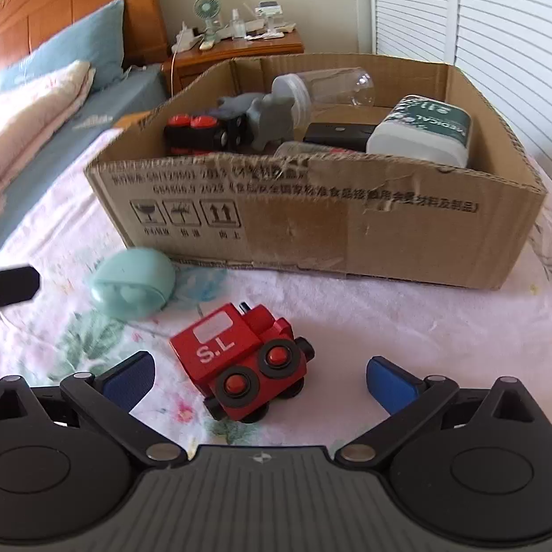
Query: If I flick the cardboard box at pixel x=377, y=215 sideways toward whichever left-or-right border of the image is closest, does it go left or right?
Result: Right
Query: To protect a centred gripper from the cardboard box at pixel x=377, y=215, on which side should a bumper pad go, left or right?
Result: Right
